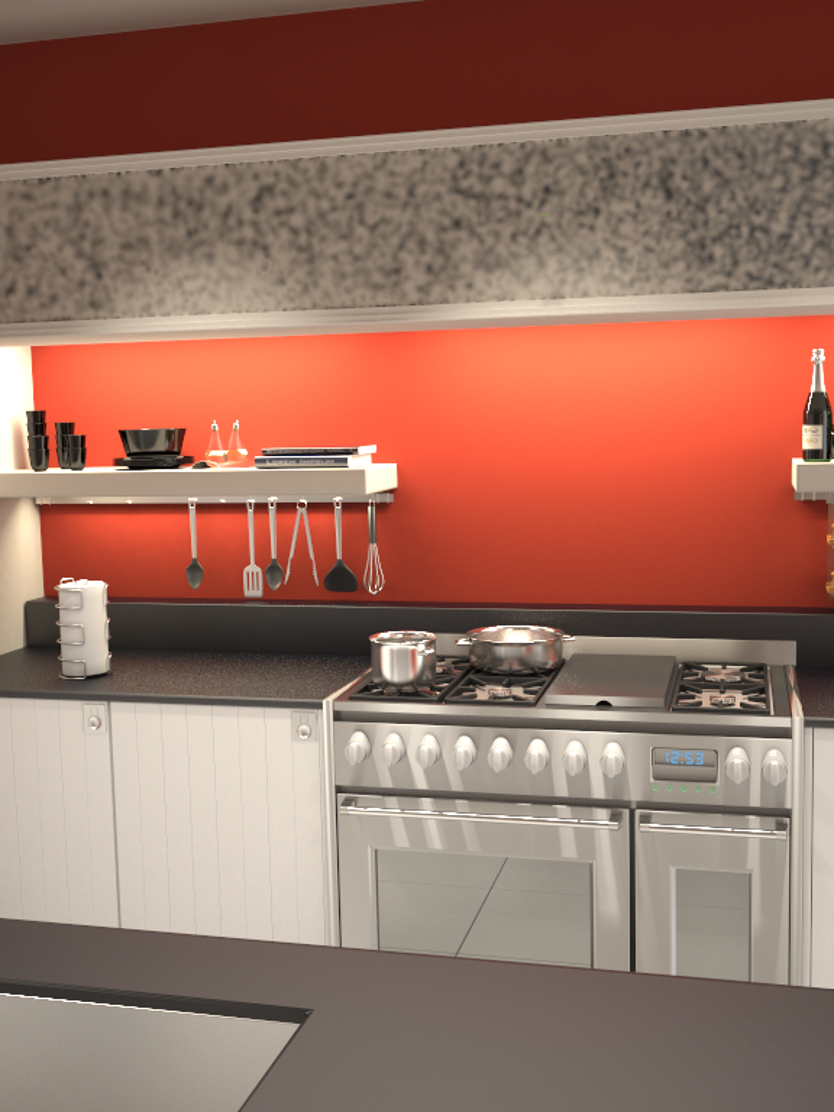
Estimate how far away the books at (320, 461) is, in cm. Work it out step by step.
Edges: (254, 462), (371, 460)
Real size ≈ 38.6 cm
Size in the image = √((371 − 254)² + (462 − 460)²) = 117 px
Focal length ≈ 1280 px
Distance = focal length × real size ÷ size in the image = 1280 × 38.6 ÷ 117 = 422.3 cm
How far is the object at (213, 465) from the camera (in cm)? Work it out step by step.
Edges: (191, 466), (254, 466)
Real size ≈ 21.4 cm
Size in the image = 254 − 191 = 63 px
Distance = focal length × real size ÷ size in the image = 1280 × 21.4 ÷ 63 = 434.8 cm
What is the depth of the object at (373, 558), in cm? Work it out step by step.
Edges: (374, 501), (373, 594)
Real size ≈ 31.8 cm
Size in the image = √((374 − 373)² + (594 − 501)²) = 93 px
Distance = focal length × real size ÷ size in the image = 1280 × 31.8 ÷ 93 = 437.7 cm
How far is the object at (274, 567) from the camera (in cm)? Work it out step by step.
Edges: (274, 496), (274, 590)
Real size ≈ 32.5 cm
Size in the image = 590 − 496 = 94 px
Distance = focal length × real size ÷ size in the image = 1280 × 32.5 ÷ 94 = 442.6 cm
